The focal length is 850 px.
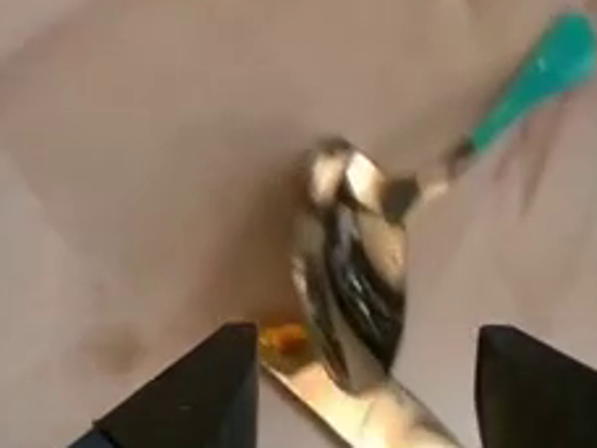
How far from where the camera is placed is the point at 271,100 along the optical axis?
0.157m

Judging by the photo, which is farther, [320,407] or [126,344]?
[320,407]

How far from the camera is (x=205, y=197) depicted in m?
0.141

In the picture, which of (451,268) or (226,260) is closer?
(226,260)

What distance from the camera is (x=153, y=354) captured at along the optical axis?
0.129 metres

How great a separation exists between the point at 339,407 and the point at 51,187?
0.072 meters

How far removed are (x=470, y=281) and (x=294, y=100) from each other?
2.78 inches

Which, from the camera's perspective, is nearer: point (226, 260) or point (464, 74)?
point (226, 260)

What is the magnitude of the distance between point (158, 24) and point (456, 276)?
0.099m

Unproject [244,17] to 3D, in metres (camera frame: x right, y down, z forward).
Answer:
(-0.010, -0.038, 0.154)

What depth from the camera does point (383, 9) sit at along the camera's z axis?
0.623ft

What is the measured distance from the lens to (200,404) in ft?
0.260

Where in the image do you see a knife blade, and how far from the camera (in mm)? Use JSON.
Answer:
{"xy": [396, 444], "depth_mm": 174}

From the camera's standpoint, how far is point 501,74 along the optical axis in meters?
0.231

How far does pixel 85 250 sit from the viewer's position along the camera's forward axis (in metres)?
0.122

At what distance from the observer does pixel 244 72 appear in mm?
152

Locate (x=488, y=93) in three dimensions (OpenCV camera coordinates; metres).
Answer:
(0.049, -0.034, 0.224)

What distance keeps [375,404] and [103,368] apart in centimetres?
6.6
